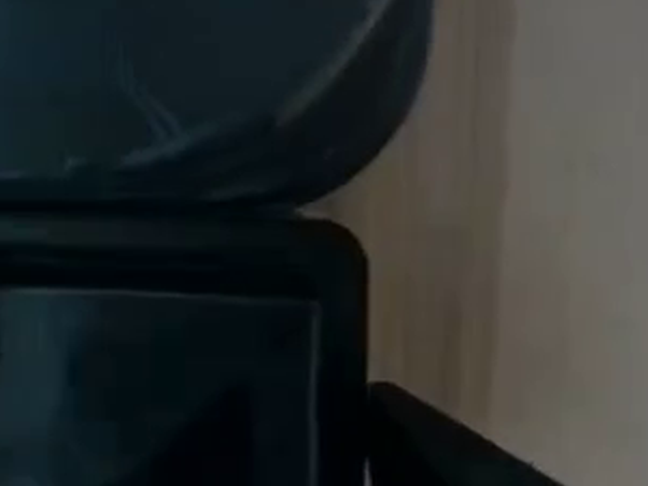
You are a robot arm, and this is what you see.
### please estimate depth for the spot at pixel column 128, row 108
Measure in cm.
20.0 cm

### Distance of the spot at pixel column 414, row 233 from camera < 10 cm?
no

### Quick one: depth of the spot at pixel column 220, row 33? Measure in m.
0.198 m

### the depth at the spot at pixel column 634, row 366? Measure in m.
0.212 m

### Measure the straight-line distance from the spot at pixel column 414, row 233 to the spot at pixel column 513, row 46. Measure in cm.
6.4 cm

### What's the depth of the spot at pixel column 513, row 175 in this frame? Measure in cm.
22.1 cm

